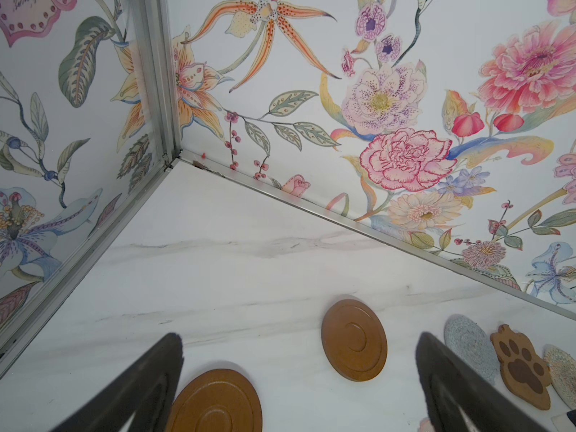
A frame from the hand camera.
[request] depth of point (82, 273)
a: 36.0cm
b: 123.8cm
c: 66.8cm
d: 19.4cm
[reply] a
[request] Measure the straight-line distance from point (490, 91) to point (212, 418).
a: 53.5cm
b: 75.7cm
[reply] a
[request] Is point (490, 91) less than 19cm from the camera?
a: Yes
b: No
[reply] b
